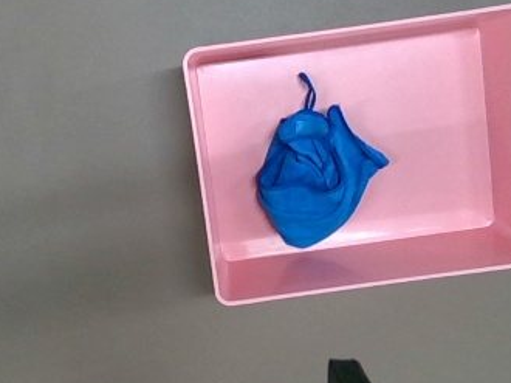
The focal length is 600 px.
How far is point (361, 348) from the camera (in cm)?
66.5
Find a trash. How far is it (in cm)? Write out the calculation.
Pixel: (312, 180)
Edge pixels: (264, 207), (348, 123)
Apparent span = √((348 - 264)² + (207 - 123)²) = 119 px
Real span ≈ 12.2 cm
Depth = focal length · real span / apparent span = 600 · 12.2 / 119 = 61.5 cm
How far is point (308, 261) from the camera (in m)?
0.628
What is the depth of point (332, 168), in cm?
60.2
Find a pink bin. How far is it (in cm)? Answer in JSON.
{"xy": [358, 279], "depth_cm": 57.2}
